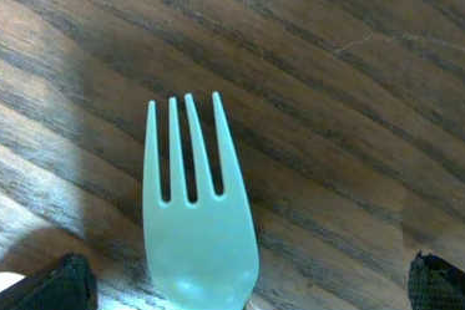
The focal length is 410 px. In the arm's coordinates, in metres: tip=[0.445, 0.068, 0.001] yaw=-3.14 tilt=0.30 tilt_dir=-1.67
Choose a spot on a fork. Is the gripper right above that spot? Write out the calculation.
Fork: pixel (202, 258)
Going straight down, the gripper lands at: (242, 277)
Gap right in the picture: about -0.009 m
Gap up in the picture: about 0.006 m
Picture right, in the arm's axes = (cos(yaw), sin(yaw)) = (cos(-3.14), sin(-3.14)) = (-1.000, -0.002)
Picture up, in the arm's axes = (-sin(yaw), cos(yaw)) = (0.002, -1.000)
Move = gap right * picture right + gap up * picture up = -0.009 * (-1.000, -0.002) + 0.006 * (0.002, -1.000) = (0.009, -0.006) m
Goal = tip + move = (0.445, 0.068) + (0.009, -0.006) = (0.454, 0.062) m
Distance to move = sqrt(0.009^2 + (-0.006)^2) = 0.011 m
Lined up (within 0.02 m)? 0.011 < 0.02, so yes
